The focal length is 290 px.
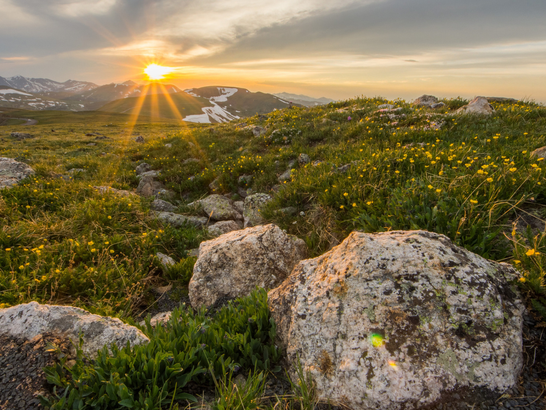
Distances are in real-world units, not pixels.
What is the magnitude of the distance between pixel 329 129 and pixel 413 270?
8909 mm

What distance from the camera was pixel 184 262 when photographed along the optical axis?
5.07 metres

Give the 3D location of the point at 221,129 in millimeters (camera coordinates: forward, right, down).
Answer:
(17015, -3092, -4498)

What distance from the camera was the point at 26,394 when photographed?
232 cm

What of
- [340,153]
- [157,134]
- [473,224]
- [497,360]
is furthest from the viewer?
[157,134]

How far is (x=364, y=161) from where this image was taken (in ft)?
20.3

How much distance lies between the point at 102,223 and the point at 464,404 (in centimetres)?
672

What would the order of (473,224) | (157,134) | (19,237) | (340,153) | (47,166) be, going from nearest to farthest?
(473,224)
(19,237)
(340,153)
(47,166)
(157,134)

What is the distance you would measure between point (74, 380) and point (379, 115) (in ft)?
37.2

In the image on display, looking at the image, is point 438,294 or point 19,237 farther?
point 19,237

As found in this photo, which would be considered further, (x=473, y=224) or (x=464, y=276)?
(x=473, y=224)

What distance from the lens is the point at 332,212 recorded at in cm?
530

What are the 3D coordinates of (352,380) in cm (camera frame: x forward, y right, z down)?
(226, 62, 138)

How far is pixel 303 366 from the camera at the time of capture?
2.49 meters

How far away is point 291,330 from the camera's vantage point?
8.92ft

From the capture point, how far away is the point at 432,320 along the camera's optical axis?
2424mm

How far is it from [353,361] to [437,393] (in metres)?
0.60

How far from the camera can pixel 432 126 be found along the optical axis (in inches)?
339

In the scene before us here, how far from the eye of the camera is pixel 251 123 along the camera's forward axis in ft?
57.5

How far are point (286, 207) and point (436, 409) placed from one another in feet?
14.8

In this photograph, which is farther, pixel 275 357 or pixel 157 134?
pixel 157 134

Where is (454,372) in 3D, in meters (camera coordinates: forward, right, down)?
(2.17, 1.35, 1.25)

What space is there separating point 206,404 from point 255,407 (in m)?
0.44
